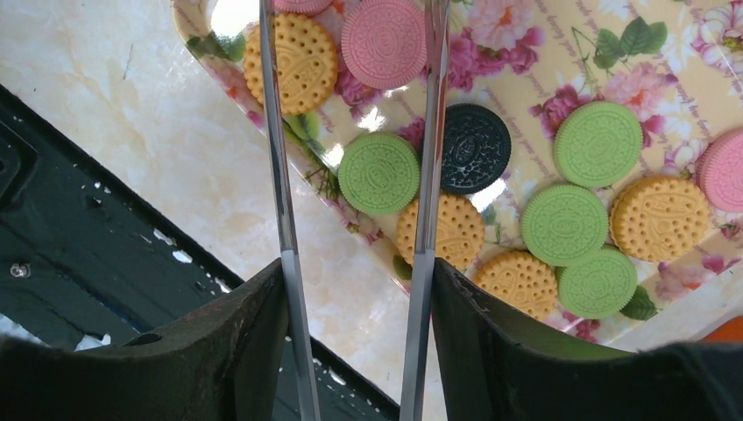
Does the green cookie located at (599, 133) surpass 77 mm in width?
no
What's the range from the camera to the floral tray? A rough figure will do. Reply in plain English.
It's about 193 mm away.
